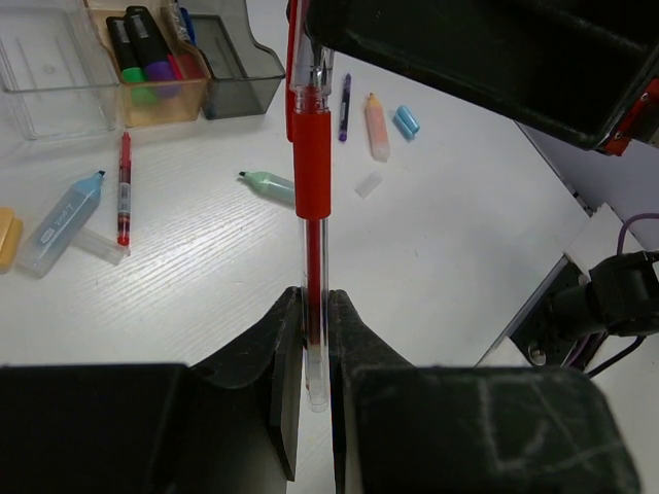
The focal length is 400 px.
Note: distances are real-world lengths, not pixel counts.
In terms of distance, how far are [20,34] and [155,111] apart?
14.4 centimetres

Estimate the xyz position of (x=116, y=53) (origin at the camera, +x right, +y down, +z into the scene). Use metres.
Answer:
(-0.218, -0.202, 0.402)

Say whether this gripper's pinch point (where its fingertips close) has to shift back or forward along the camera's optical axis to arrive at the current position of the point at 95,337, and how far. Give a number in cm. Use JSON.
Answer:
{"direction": "forward", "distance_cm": 16.2}

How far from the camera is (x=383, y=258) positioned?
18.07 inches

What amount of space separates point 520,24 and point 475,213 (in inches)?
19.13

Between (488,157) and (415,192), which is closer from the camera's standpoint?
(415,192)

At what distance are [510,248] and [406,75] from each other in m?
0.517

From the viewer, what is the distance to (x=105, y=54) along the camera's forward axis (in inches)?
14.42

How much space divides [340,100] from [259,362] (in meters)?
0.499

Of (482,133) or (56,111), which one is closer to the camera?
(56,111)

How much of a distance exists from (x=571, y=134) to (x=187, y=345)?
0.317m

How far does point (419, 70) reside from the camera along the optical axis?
95 millimetres

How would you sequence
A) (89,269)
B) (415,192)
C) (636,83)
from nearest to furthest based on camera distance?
(636,83), (89,269), (415,192)

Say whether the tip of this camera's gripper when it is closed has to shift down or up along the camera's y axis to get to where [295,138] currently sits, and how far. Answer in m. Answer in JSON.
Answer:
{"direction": "up", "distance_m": 0.046}

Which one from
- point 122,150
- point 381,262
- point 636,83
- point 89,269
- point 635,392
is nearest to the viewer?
point 636,83

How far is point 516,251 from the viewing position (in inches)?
22.12

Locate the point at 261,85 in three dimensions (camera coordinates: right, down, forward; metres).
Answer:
(-0.073, -0.171, 0.411)

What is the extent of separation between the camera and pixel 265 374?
71 mm

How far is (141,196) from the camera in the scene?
369 mm

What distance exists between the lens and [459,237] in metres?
0.525

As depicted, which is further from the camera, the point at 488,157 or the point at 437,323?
the point at 488,157

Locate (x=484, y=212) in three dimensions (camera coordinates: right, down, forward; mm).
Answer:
(213, -57, 563)

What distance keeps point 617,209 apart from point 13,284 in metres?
0.849

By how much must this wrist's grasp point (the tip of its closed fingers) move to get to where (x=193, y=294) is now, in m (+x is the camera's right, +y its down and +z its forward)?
(-0.117, 0.021, 0.206)

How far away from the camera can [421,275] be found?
47.4cm

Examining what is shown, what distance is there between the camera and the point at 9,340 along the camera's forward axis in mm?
288

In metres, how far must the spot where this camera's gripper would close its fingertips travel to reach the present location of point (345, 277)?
0.279
